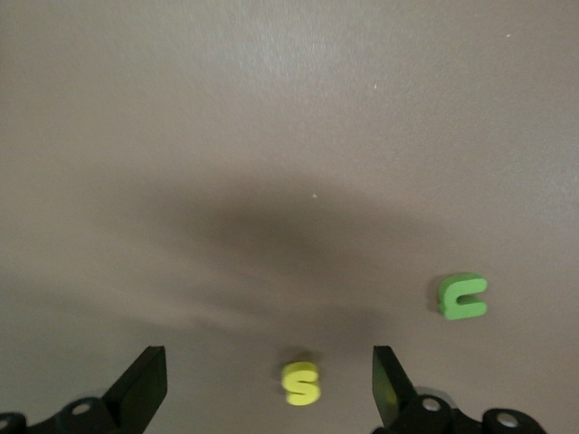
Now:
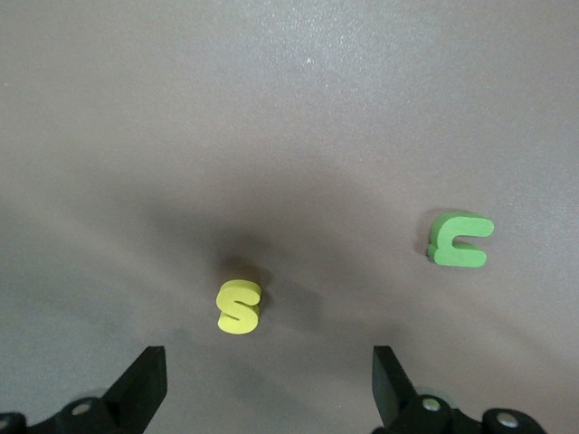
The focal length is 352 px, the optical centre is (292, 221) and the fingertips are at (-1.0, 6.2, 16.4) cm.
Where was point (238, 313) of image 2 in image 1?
[302, 389]
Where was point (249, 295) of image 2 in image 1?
[308, 374]
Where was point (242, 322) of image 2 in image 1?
[307, 395]
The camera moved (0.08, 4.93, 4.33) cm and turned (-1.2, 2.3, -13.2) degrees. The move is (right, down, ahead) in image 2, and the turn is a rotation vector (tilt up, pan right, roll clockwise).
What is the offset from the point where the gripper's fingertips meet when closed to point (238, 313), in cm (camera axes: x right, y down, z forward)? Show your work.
Match in image 1: (302, 389)
Lens distortion: small
Corrected for the turn = (302, 389) rotated by (1.2, -2.3, 13.2) degrees = (250, 377)
Disparity in y = 377 - 313 = 64 px
Pixels from centre = 377 - 221 = 156 px
Depth = (focal length * move down - pixels from centre * move ahead) / disparity = (352 * 4.93 - 156 * 4.33) / 64 = (1735.36 - 675.48) / 64 = 1059.88 / 64 = 16.6 cm
Right of the camera = (x - centre x) * depth / focal length = (238 - 292) * 16.6 / 352 = -2.5 cm
Down from the camera = (y - centre y) * depth / focal length = (313 - 221) * 16.6 / 352 = 4.3 cm
From the fingertips = (right, down, depth) - fingertips = (-2.5, 4.3, 16.6) - (-1.0, 6.2, 16.4) = (-1.5, -1.9, 0.2) cm
Between the fingers? no
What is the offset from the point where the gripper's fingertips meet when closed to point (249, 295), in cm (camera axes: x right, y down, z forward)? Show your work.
Match in image 1: (308, 374)
Lens distortion: small
Corrected for the turn = (308, 374) rotated by (1.2, -2.3, 13.2) degrees = (260, 364)
Disparity in y = 364 - 295 = 69 px
Pixels from centre = 364 - 221 = 143 px
Depth = (focal length * move down - pixels from centre * move ahead) / disparity = (352 * 4.93 - 143 * 4.33) / 69 = (1735.36 - 619.19) / 69 = 1116.17 / 69 = 16.2 cm
Right of the camera = (x - centre x) * depth / focal length = (249 - 292) * 16.2 / 352 = -2.0 cm
Down from the camera = (y - centre y) * depth / focal length = (295 - 221) * 16.2 / 352 = 3.4 cm
From the fingertips = (right, down, depth) - fingertips = (-2.0, 3.4, 16.2) - (-1.0, 6.2, 16.4) = (-1.0, -2.8, -0.2) cm
Between the fingers? no
